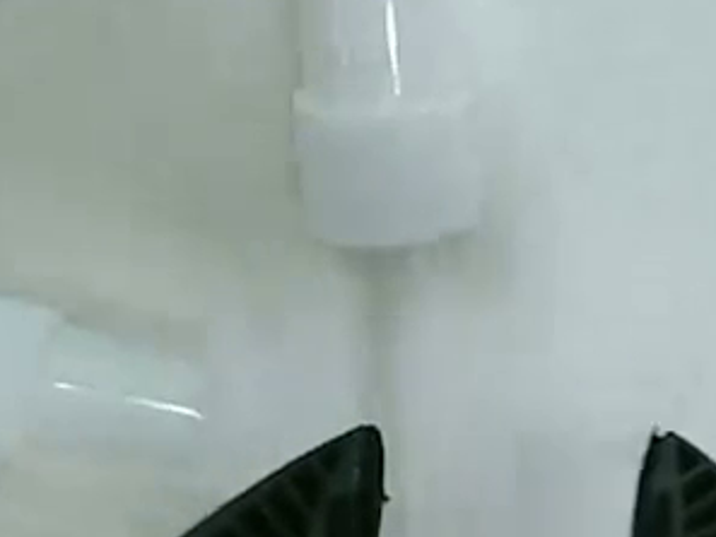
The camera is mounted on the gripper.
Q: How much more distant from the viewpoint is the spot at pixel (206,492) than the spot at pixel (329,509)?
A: 0.051 metres.
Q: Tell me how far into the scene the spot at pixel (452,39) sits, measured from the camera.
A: 0.140 metres.
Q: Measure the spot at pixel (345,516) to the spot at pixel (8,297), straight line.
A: 0.068 metres.
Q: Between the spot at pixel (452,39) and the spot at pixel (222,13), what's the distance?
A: 0.029 metres.
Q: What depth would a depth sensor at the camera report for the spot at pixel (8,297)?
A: 0.165 metres.
